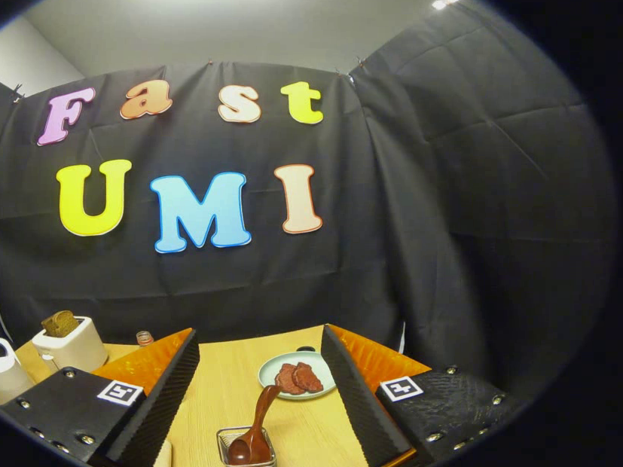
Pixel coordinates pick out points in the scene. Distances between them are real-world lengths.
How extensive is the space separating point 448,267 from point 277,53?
6.121 ft

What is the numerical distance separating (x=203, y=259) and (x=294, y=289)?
34.8 centimetres

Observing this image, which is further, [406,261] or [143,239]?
[406,261]

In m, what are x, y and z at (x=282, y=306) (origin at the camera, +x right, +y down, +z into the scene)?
(-0.098, 0.300, 0.846)

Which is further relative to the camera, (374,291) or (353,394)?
(374,291)

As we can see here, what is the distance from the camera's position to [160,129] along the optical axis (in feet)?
2.372

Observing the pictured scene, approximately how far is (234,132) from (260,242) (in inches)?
19.30

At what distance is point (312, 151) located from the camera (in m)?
0.938

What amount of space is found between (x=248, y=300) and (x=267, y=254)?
0.197 metres

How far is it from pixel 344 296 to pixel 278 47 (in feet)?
6.533

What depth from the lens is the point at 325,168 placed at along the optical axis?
0.947 m

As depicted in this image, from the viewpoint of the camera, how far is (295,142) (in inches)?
36.11

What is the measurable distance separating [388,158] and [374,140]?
124 mm

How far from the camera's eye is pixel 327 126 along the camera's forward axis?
974 mm

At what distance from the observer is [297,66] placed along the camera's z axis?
0.969m

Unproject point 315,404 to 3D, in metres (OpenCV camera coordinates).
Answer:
(0.034, 0.392, 0.380)

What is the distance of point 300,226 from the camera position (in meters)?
0.892

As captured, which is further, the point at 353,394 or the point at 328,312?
the point at 328,312

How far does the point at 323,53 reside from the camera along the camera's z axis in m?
1.511

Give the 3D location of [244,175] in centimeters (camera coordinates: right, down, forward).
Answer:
(-23.7, -24.1, 83.4)

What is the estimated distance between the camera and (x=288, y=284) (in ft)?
2.819
